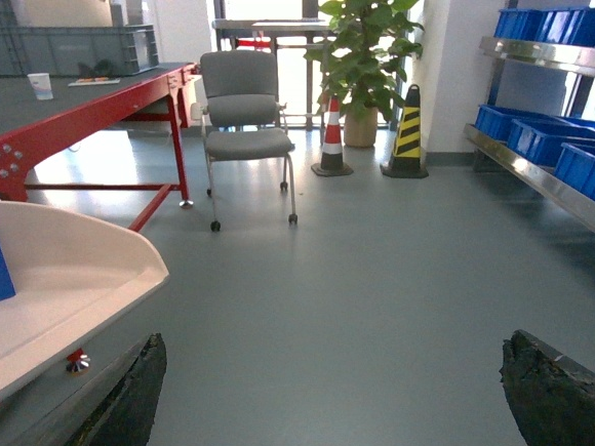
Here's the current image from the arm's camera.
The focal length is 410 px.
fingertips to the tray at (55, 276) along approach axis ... 18.1cm
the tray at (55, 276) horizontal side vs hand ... left
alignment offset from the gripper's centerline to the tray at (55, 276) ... left: 19.1cm / down: 10.0cm
